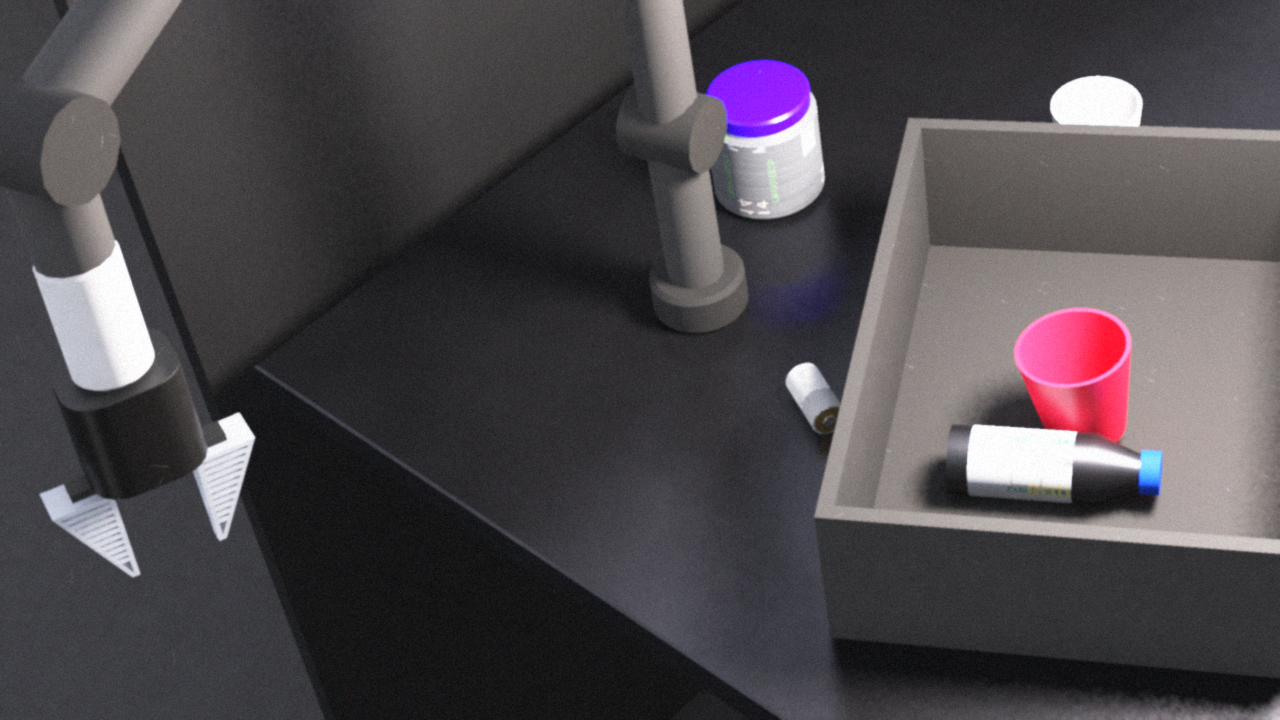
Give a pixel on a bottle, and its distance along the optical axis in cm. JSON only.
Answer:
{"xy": [1046, 465], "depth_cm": 163.0}

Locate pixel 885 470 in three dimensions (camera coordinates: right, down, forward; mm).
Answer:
(174, 78, 1705)

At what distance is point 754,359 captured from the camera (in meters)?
1.808

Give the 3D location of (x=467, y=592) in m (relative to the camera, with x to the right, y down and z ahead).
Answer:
(-0.167, 0.224, 2.327)

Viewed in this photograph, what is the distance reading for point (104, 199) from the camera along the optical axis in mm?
3533

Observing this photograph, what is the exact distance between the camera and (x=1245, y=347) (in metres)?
1.741

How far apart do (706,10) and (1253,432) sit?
2.453ft

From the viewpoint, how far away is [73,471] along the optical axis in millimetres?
3130

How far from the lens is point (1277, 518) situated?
5.325ft

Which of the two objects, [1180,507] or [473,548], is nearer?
[1180,507]

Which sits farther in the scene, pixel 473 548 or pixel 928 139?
pixel 473 548

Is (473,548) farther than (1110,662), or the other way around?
(473,548)

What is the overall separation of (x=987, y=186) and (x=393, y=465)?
492 millimetres

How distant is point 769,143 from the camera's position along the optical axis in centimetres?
186.1

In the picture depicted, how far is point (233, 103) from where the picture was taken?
184.3 centimetres

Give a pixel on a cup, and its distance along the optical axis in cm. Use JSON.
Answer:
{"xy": [1073, 361], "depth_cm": 169.4}

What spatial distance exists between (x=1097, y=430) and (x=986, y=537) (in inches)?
7.60

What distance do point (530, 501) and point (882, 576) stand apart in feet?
0.988

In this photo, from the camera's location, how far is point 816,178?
6.273ft
